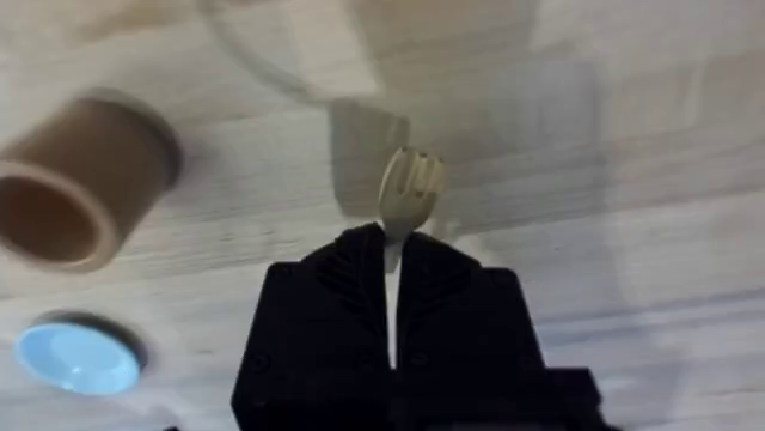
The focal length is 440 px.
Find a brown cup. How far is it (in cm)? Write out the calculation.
Location: (91, 167)
Opposite edges: (16, 254), (139, 103)
Size in the image = √((139 − 16)² + (254 − 103)²) = 195 px
Actual size ≈ 8.2 cm
Depth = focal length × actual size / size in the image = 440 × 8.2 / 195 = 18.5 cm
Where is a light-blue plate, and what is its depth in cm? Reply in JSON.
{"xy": [69, 353], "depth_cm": 31.1}
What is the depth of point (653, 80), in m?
0.197
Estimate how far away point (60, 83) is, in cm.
19.7
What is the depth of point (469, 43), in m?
0.187
